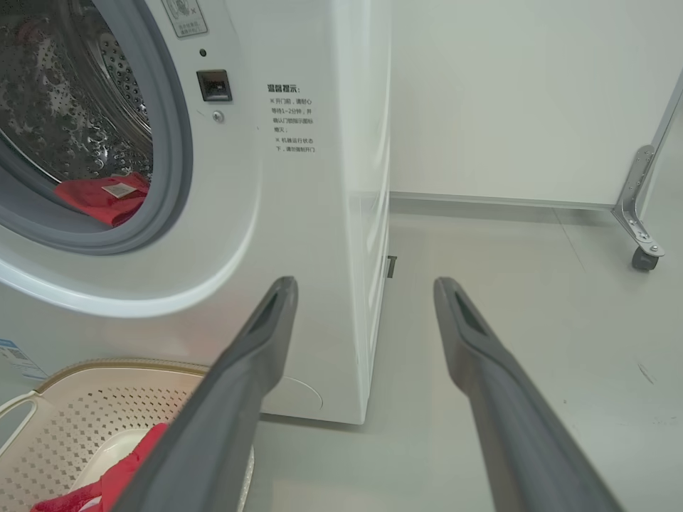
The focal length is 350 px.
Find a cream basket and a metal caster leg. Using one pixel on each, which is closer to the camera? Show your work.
Cream basket: at (100, 402), depth ≈ 44.3 cm
Metal caster leg: at (651, 251), depth ≈ 68.8 cm
Compare the depths: 44.3 < 68.8
Closer to the camera: cream basket
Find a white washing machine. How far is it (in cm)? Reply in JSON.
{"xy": [218, 97], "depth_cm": 23.6}
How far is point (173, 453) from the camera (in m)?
0.05
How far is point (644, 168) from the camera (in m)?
0.73
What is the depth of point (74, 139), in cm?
50.2
